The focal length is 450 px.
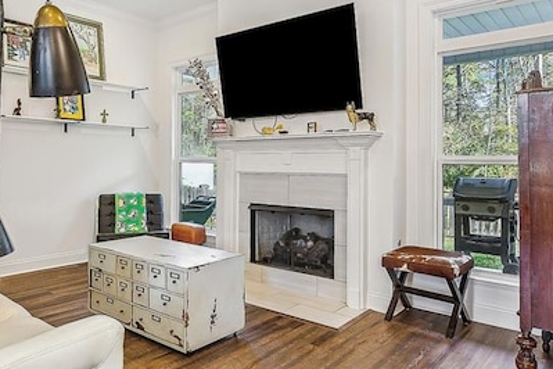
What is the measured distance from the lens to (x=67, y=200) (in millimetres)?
4636

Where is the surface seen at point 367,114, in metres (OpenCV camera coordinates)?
(0.70, -0.55, 3.64)

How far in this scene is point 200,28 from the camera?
17.0ft

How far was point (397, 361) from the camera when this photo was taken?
2.81m

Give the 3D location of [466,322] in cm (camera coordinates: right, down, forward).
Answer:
(131, 97, 346)

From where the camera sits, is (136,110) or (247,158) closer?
(247,158)

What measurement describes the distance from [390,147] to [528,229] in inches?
56.0

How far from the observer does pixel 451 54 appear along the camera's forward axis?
3.67 m

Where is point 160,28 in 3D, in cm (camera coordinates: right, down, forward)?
(-150, -201, 554)

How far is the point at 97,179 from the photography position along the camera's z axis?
4.95 m

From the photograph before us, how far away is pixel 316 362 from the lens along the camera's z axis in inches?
107

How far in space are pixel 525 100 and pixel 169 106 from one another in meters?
4.09

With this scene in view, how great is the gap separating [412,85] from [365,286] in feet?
5.40

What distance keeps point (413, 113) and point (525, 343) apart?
192cm

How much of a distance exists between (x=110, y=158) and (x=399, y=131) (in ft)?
10.6

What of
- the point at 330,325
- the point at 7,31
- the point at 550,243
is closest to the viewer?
the point at 550,243

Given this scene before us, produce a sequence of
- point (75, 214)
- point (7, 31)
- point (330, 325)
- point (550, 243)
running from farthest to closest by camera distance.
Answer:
point (75, 214), point (7, 31), point (330, 325), point (550, 243)

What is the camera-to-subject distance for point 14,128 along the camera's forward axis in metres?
4.11

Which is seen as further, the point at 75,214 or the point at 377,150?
the point at 75,214

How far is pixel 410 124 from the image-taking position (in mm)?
3764

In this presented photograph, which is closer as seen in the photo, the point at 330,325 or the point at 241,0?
the point at 330,325

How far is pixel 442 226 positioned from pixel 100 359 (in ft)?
9.67

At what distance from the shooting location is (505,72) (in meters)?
3.51
